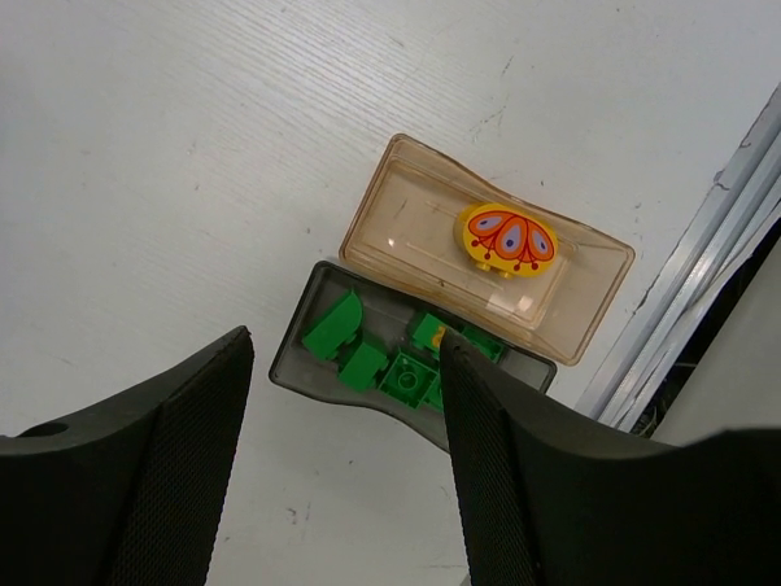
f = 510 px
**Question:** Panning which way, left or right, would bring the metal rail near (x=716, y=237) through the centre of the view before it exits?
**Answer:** right

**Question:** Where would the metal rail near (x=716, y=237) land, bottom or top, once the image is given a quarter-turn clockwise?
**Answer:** bottom

